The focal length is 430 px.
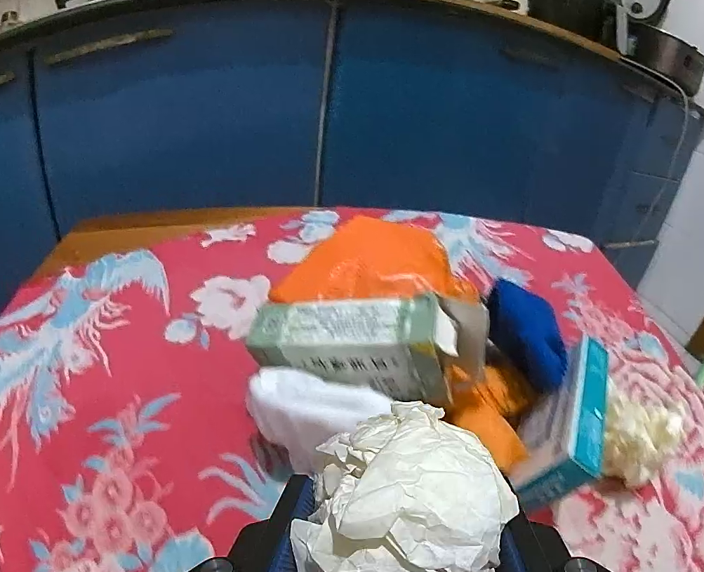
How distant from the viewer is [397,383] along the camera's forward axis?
179mm

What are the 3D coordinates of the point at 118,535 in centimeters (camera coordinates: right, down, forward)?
(-11.3, 10.7, 15.5)

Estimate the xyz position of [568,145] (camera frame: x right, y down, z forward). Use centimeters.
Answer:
(44.1, -32.0, 81.0)

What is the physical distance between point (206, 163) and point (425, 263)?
1.330 feet

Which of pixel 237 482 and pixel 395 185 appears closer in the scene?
pixel 237 482

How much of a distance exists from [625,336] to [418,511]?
306 millimetres

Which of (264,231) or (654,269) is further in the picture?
(654,269)

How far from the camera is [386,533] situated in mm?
68

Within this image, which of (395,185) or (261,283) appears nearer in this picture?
(261,283)

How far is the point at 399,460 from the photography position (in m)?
0.08

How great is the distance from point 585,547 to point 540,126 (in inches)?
30.90

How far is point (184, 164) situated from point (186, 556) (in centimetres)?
49.3

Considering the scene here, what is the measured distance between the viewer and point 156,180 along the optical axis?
52.2 cm

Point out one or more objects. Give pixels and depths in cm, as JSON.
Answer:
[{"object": "green-grey carton", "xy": [349, 338], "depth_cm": 17.5}, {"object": "blue cloth", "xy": [528, 324], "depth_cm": 19.6}, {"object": "teal box", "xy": [568, 427], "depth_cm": 15.8}, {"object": "orange plastic bag", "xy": [371, 262], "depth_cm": 25.4}, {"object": "crumpled white paper ball", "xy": [406, 511], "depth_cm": 6.9}]

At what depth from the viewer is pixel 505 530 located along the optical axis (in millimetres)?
78

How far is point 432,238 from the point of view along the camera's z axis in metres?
0.28

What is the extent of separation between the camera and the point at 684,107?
2.799ft

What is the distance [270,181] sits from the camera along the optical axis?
23.80 inches
